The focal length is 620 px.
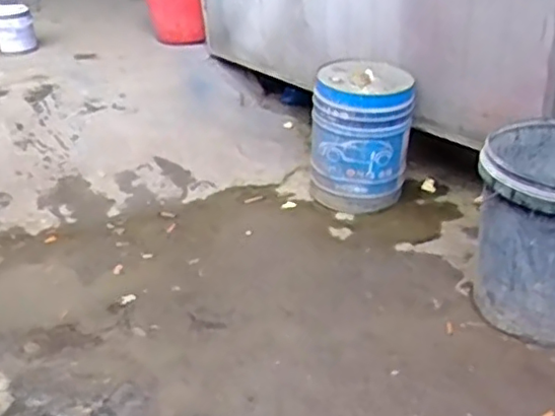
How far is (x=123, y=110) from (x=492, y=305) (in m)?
1.475

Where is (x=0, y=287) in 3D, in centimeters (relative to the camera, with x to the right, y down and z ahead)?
(-65.2, 18.8, 151.2)

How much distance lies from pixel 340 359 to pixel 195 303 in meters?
0.375

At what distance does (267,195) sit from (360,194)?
307 mm

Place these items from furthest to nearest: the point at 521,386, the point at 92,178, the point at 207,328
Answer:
1. the point at 92,178
2. the point at 207,328
3. the point at 521,386

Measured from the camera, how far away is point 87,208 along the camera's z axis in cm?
181.8

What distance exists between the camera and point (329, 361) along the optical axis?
1230 millimetres

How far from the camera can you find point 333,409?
112.3 cm

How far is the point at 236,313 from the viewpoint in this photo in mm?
1365

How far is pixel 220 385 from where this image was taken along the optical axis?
1173 mm

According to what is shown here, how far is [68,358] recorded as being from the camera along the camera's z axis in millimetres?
1287

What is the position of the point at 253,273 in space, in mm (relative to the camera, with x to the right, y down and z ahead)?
(-58, 158, 1515)

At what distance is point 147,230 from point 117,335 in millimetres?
429

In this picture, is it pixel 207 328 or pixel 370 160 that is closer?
pixel 207 328

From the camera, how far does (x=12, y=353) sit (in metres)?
1.302

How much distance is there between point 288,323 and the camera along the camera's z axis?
131.6 cm

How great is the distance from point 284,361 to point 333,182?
0.632 metres

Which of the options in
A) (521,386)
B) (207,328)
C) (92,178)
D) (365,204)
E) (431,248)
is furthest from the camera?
(92,178)

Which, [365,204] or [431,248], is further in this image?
[365,204]

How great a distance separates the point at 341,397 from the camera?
3.774 feet

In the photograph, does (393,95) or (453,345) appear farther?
(393,95)

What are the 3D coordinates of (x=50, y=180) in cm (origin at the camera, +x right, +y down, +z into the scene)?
(-68.7, -8.5, 193.5)

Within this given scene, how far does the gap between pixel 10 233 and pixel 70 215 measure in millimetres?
160
